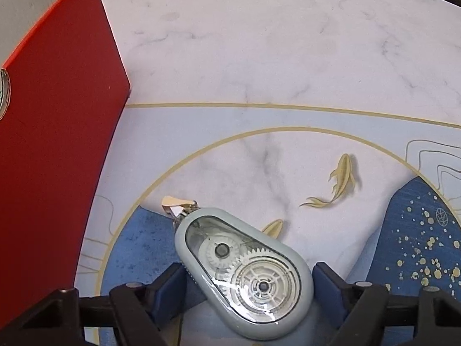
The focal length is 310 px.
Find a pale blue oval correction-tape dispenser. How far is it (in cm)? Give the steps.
Location: (257, 284)
Edge pixels: (174, 240), (306, 314)
Apparent size = sqrt((306 - 174)**2 + (314 - 240)**2) = 151 px
True size ~ 7.6 cm
Distance = focal length * true size / apparent size = 310 * 7.6 / 151 = 15.6 cm
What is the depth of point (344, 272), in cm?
16.9
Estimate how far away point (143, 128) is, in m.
0.21
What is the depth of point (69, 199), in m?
0.16
